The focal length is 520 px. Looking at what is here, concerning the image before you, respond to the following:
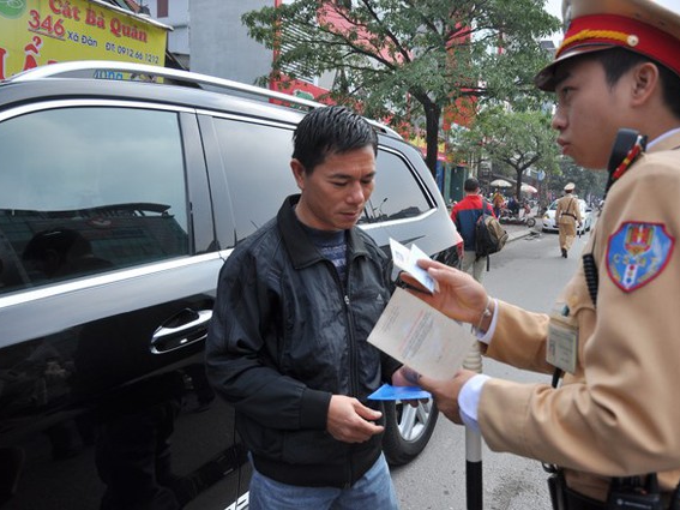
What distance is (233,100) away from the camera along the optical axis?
7.11ft

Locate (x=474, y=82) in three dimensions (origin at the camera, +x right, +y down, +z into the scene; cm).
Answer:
(266, -341, 1027)

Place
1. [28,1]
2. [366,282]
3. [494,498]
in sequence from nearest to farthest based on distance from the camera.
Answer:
[366,282]
[494,498]
[28,1]

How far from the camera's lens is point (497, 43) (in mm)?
10776

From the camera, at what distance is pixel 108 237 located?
1656 millimetres

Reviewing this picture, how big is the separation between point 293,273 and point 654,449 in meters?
0.88

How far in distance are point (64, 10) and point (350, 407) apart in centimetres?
464

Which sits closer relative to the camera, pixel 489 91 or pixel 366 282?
pixel 366 282

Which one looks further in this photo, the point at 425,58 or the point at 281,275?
the point at 425,58

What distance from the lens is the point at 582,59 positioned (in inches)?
41.8

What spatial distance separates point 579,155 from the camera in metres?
1.11

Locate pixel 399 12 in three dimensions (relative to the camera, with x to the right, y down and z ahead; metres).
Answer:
(1.19, -4.82, 10.37)

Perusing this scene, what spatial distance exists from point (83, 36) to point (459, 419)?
4938 millimetres

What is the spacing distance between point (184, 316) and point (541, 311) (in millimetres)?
5954

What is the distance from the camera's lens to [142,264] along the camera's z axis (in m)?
1.71

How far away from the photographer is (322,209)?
4.75ft

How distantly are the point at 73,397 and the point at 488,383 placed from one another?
3.41ft

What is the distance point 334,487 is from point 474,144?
23154mm

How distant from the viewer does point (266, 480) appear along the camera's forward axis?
1.44 meters

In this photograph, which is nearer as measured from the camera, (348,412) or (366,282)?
(348,412)

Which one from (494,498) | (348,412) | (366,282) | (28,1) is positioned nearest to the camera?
(348,412)

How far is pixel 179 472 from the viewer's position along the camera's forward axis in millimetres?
1653

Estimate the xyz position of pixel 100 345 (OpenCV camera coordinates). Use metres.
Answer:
(-0.65, 0.25, 1.44)
